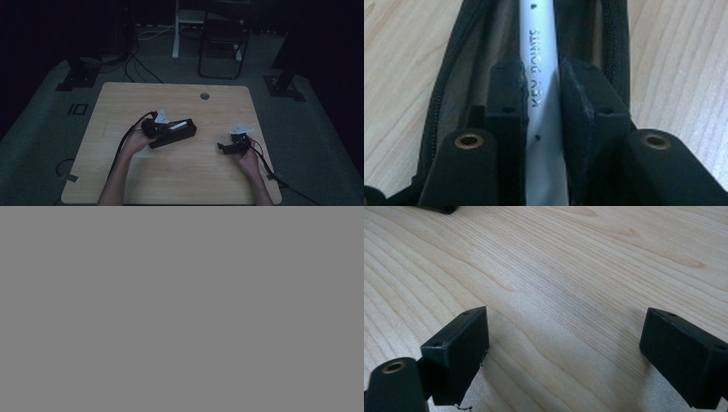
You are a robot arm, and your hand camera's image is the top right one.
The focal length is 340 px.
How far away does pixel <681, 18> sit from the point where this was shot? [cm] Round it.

21 cm

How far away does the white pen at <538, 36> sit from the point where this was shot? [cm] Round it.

11 cm

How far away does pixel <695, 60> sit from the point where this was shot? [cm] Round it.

20 cm

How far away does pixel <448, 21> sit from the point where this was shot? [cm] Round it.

22 cm

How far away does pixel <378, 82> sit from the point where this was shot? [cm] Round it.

20 cm

